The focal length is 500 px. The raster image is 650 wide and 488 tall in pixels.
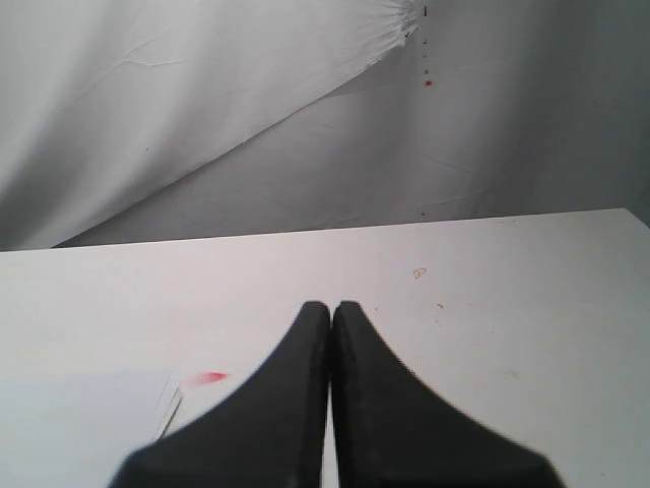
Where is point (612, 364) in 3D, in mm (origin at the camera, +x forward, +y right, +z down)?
(404, 231, 113)

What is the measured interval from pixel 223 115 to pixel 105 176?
0.257 m

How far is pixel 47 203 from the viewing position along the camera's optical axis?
0.949m

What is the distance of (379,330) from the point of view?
47.0cm

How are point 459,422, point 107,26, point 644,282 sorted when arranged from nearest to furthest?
point 459,422 < point 644,282 < point 107,26

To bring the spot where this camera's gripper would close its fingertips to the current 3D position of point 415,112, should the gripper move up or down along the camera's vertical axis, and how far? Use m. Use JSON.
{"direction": "up", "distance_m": 0.222}

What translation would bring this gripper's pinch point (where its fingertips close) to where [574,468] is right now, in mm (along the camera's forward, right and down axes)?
(204, 159, 123)

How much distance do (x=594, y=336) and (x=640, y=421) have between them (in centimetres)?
9.6

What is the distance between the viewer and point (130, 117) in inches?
33.93

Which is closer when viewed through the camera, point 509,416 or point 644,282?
point 509,416

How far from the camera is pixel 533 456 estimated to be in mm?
57

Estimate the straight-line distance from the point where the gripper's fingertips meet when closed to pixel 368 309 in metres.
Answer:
0.388

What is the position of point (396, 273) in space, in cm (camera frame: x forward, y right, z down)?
(56.0, 8.1, 5.7)

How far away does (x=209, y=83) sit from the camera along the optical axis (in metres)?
0.835

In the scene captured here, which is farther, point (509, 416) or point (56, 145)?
point (56, 145)

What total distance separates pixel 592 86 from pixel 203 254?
67.4 cm

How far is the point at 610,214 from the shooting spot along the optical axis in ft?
2.122

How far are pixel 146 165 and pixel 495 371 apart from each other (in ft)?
2.335

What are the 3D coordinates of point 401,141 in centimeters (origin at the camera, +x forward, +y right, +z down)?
(87.7, 13.6, -14.2)

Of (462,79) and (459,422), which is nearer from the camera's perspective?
(459,422)

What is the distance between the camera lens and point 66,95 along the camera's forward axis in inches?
33.17

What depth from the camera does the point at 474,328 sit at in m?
0.460

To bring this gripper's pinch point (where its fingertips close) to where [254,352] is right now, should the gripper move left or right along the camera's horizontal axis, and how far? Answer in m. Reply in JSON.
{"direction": "left", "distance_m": 0.065}

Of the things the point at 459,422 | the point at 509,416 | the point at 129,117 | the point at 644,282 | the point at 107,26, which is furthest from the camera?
the point at 129,117

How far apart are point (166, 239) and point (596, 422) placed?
81.5 cm

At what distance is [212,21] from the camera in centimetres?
79.2

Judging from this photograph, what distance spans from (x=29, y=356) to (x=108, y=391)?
121 millimetres
